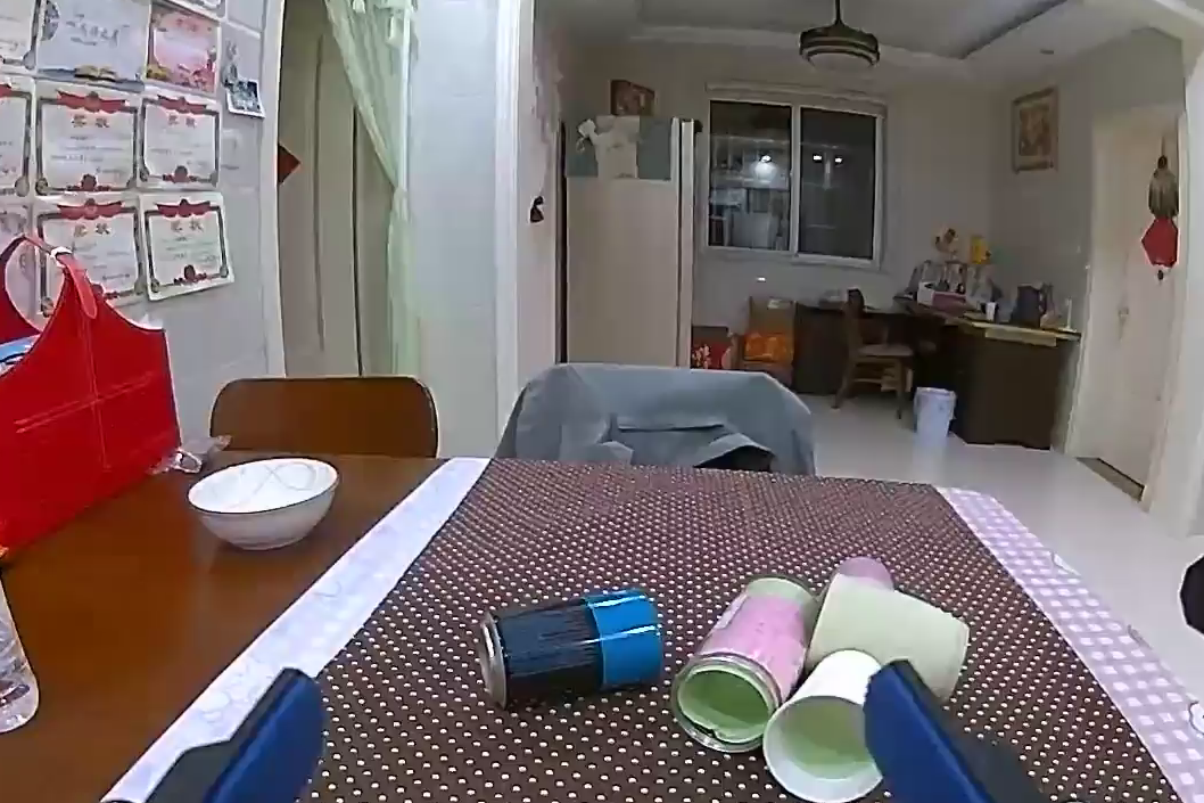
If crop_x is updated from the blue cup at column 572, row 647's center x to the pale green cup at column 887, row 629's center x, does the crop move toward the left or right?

right

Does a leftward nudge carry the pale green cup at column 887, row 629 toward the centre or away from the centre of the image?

toward the centre

